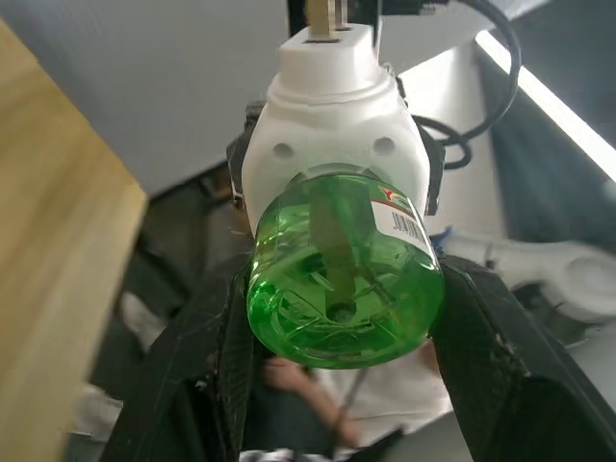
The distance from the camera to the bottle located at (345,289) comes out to 7.3 centimetres.
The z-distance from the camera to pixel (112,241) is 46.4 centimetres.
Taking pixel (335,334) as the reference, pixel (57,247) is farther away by 29.8 centimetres.
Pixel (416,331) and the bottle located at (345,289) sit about 1.9 centimetres from each other.
